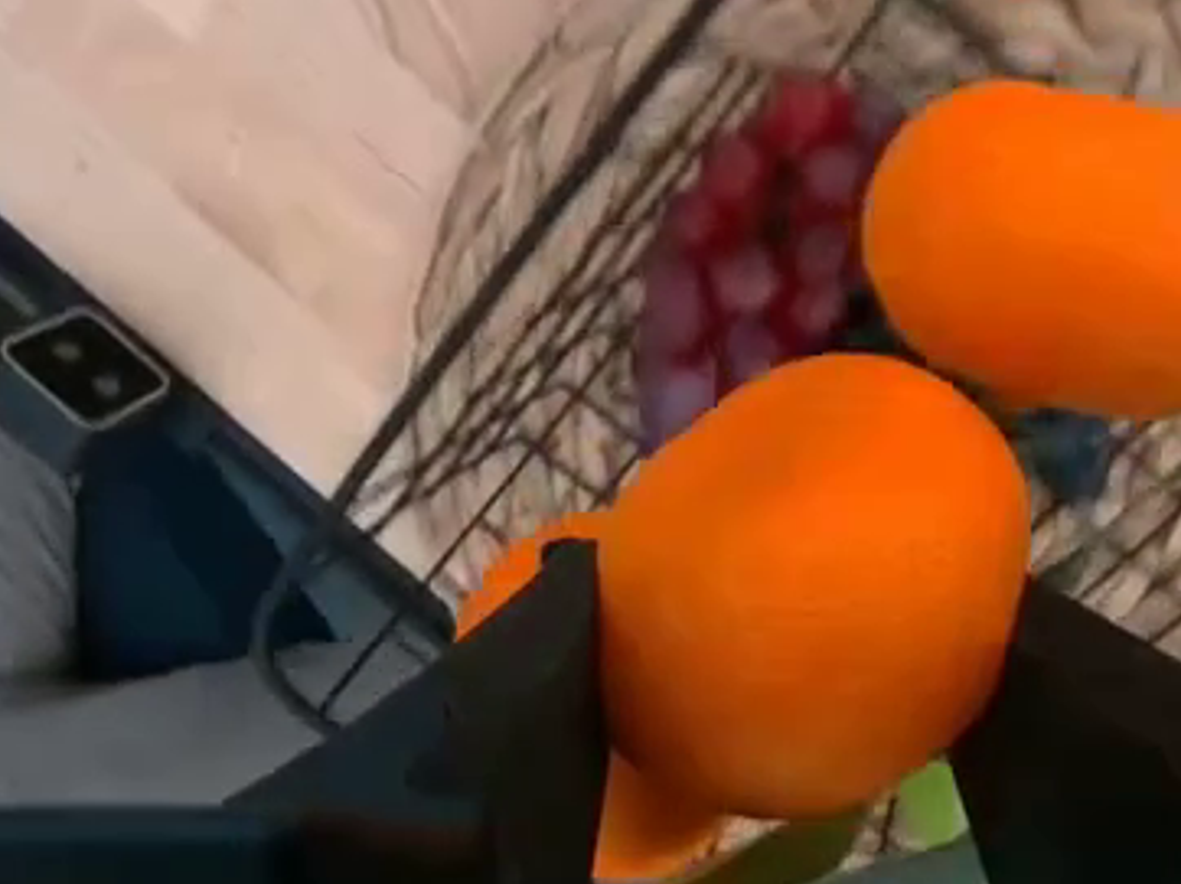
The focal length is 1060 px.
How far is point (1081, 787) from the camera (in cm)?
7.4
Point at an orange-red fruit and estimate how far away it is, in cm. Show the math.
Pixel: (810, 539)
Edge pixels: (813, 360), (813, 813)
Size in pixels = 813 - 360 = 453 px
True size ~ 3.6 cm
Depth = focal length * true size / size in pixels = 1060 * 3.6 / 453 = 8.4 cm
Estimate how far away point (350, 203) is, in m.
0.361
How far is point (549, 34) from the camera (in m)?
0.322
